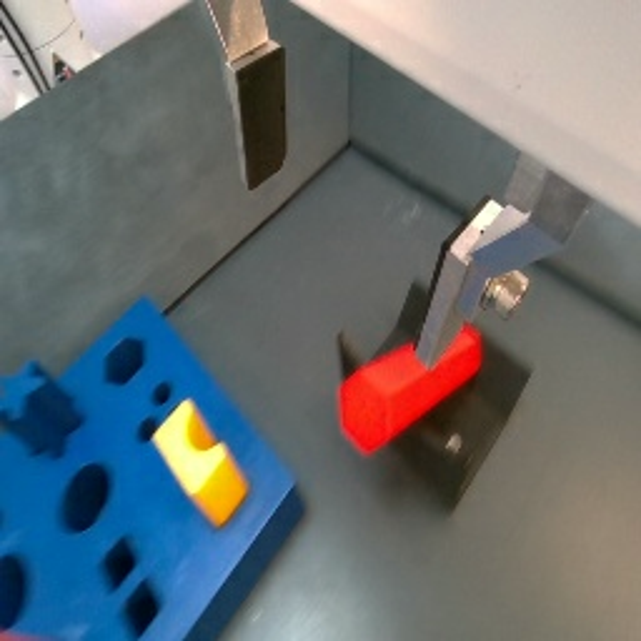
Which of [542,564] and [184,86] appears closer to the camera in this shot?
[542,564]

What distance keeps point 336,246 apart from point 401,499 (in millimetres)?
234

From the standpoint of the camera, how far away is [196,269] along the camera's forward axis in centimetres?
46.3

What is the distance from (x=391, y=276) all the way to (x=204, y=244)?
0.725 feet

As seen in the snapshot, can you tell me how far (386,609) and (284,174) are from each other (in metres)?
0.39

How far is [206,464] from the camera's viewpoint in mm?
251

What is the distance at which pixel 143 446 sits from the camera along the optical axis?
0.32 meters

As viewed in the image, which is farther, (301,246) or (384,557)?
(301,246)

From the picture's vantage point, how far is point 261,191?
1.622 ft

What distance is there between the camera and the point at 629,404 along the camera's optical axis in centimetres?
33.0

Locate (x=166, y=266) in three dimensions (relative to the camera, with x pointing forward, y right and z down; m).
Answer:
(0.448, -0.168, -0.049)

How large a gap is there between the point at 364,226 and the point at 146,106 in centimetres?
27.0

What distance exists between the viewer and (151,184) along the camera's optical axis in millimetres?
441

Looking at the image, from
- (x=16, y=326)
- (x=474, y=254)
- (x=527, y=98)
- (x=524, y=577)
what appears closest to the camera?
(x=527, y=98)

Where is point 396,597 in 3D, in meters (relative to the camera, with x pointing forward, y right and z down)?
(0.290, 0.062, 0.153)

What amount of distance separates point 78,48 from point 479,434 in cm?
62.7

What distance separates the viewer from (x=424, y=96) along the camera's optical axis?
0.48 metres

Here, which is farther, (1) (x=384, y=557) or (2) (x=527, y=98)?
(1) (x=384, y=557)

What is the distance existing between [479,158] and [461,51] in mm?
419

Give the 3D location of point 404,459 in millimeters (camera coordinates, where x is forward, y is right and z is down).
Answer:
(334, 78, 87)

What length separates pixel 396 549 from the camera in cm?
30.5

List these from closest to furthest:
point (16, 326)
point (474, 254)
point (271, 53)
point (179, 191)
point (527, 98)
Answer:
point (527, 98) < point (474, 254) < point (271, 53) < point (16, 326) < point (179, 191)

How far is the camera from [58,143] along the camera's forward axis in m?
0.40
